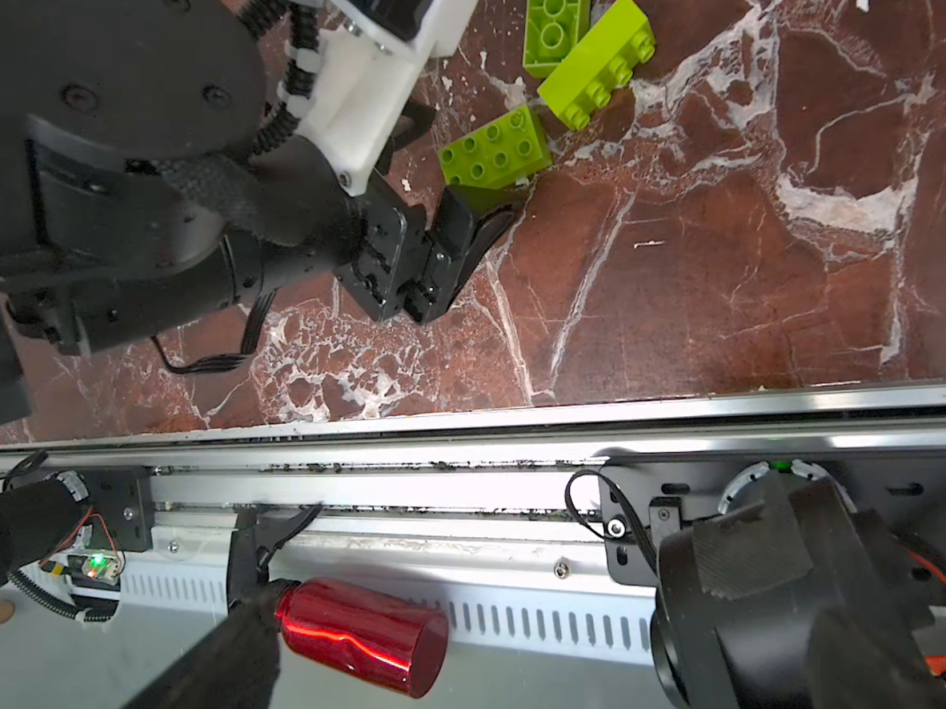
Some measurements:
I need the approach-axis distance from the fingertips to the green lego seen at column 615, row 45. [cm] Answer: 24.9 cm along the approach axis.
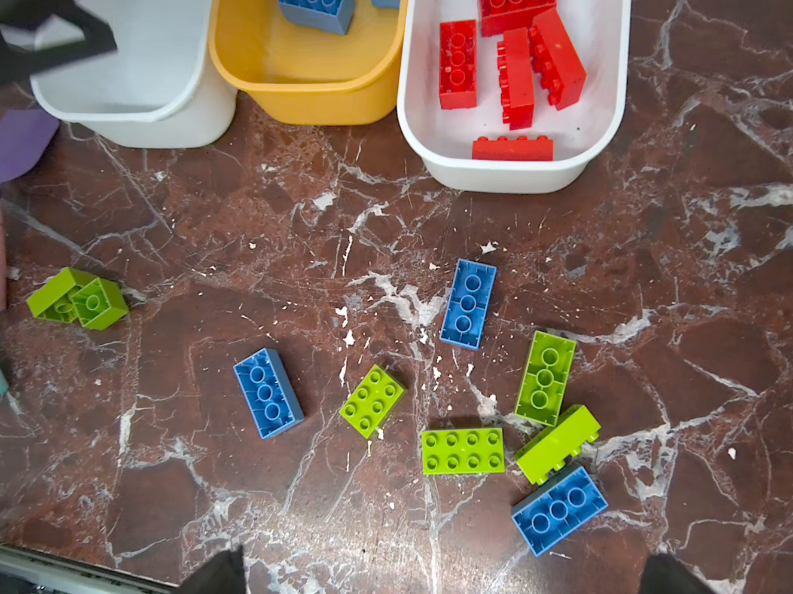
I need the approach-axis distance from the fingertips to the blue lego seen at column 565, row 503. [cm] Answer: 15.5 cm along the approach axis.
